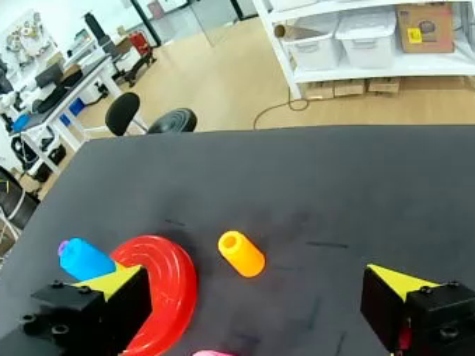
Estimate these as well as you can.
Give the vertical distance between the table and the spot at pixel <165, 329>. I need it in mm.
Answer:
23
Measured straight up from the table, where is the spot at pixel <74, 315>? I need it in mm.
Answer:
227
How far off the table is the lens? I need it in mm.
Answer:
274
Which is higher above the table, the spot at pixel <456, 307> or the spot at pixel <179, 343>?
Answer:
spot at pixel <456, 307>
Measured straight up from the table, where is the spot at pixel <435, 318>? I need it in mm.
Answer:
191
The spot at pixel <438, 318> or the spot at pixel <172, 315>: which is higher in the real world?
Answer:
spot at pixel <438, 318>
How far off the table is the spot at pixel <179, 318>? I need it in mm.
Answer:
18
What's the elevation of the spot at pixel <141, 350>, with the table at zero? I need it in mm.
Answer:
24
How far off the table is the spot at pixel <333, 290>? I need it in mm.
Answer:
0
